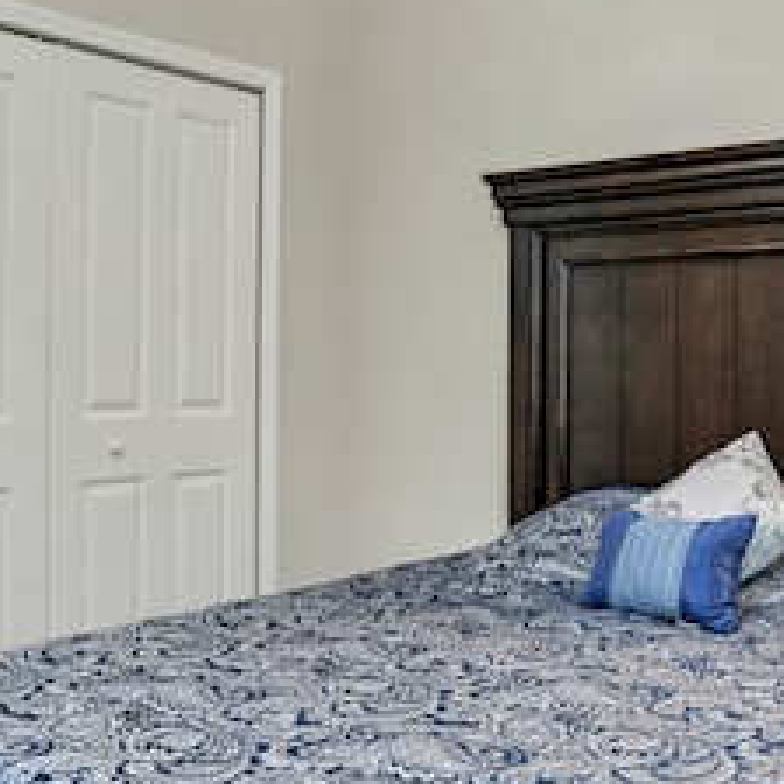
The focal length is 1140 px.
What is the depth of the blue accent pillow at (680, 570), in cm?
232.6
